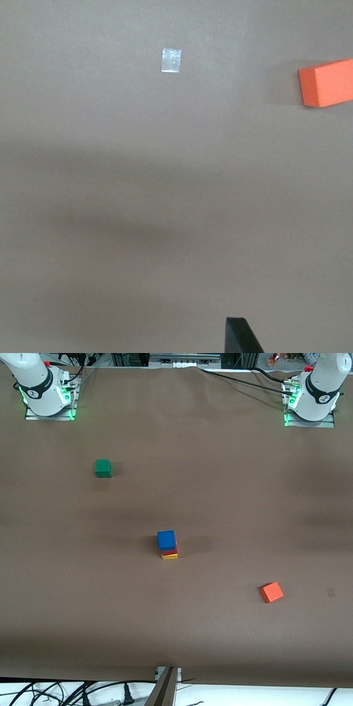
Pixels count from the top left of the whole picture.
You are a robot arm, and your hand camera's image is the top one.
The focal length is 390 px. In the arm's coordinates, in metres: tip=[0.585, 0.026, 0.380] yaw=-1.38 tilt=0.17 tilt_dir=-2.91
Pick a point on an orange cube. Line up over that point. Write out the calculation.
Orange cube: pixel (329, 83)
Where the gripper would land: (126, 153)
Error right in the image ≈ 0.255 m
Error up in the image ≈ 0.091 m
Image right, in the arm's axes = (cos(yaw), sin(yaw)) = (cos(-1.38), sin(-1.38)) = (0.190, -0.982)
Image up, in the arm's axes = (-sin(yaw), cos(yaw)) = (0.982, 0.190)
Move = error right × image right + error up × image up = 0.255 × (0.190, -0.982) + 0.091 × (0.982, 0.190) = (0.138, -0.233) m
Goal = tip + move = (0.585, 0.026) + (0.138, -0.233) = (0.723, -0.207) m
Distance to move = √(0.138² + (-0.233)²) = 0.271 m
Lined up to begin with (within 0.02 m)? 0.271 ≥ 0.02, so no
